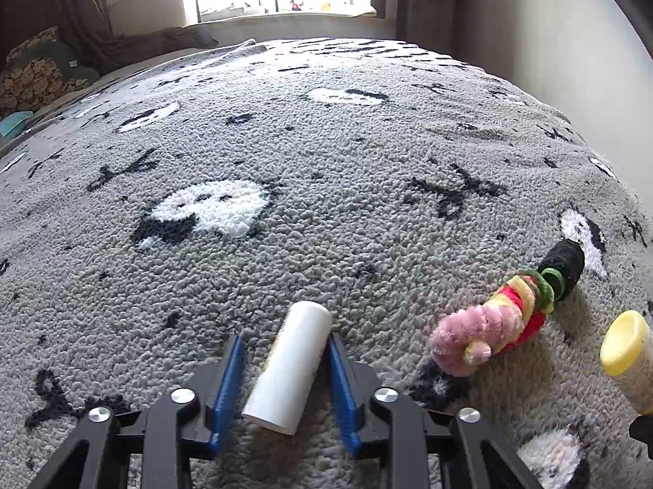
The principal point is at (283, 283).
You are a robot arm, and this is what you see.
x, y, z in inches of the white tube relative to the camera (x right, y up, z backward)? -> -0.1, -1.7, -3.4
